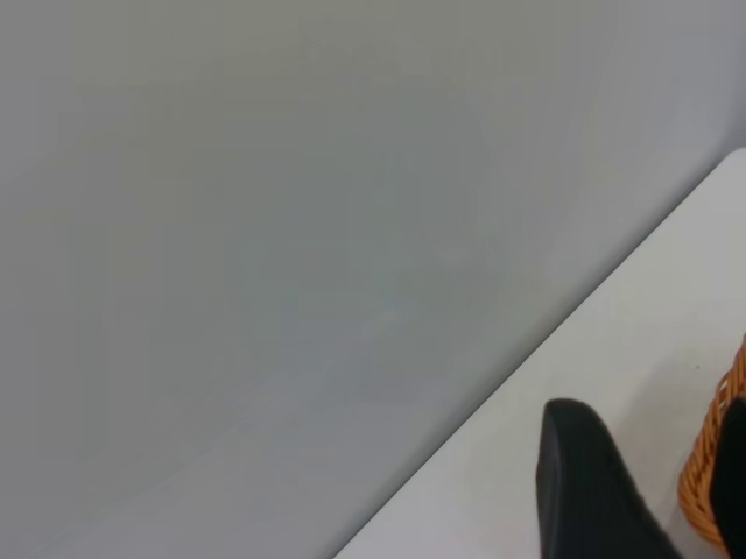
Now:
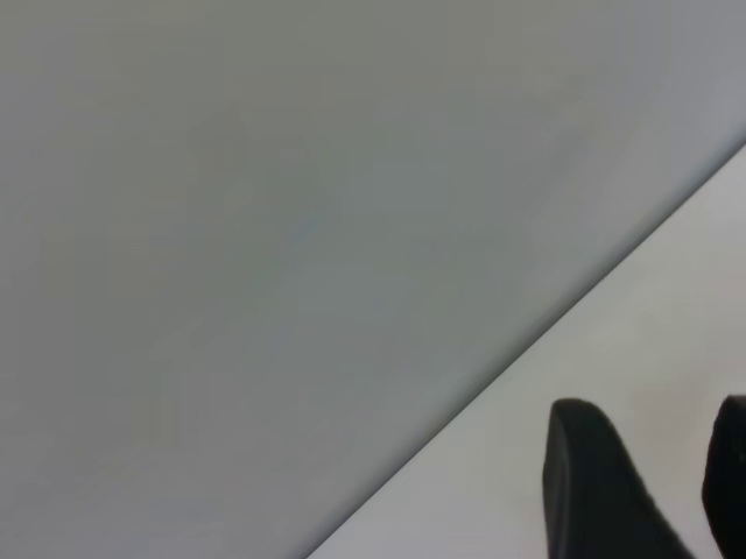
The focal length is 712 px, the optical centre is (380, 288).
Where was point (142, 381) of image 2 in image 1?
[120, 435]
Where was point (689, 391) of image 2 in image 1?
[654, 424]
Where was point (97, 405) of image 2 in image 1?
[75, 460]
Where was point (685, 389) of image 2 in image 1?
[650, 422]
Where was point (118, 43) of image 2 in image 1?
[94, 116]
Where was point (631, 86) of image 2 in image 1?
[583, 136]
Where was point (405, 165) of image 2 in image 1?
[371, 218]
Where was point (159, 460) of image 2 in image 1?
[137, 513]
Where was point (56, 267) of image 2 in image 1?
[35, 327]
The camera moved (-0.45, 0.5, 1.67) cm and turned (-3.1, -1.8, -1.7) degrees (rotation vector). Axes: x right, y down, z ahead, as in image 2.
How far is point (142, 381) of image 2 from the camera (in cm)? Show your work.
In image 1: (120, 435)
Lens distortion: small
Corrected for the turn = (120, 435) rotated by (3.1, 1.8, 1.7) degrees = (144, 387)
Disparity in y = 387 - 381 = 6 px, too small to triangulate
Depth by eye ~ 37.9 cm
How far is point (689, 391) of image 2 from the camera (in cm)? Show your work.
In image 1: (654, 424)
Lens distortion: small
Corrected for the turn = (654, 424) rotated by (3.1, 1.8, 1.7) degrees = (674, 394)
Disparity in x = 674 - 689 = -15 px
Pixels from centre = 674 - 380 = 294 px
Depth = (focal length * move right - pixels from centre * move ahead) / disparity = (712 * (-0.45) - 294 * 1.67) / (-15) = (-320.4 - 490.98) / (-15) = -811.38 / (-15) = 54.1 cm
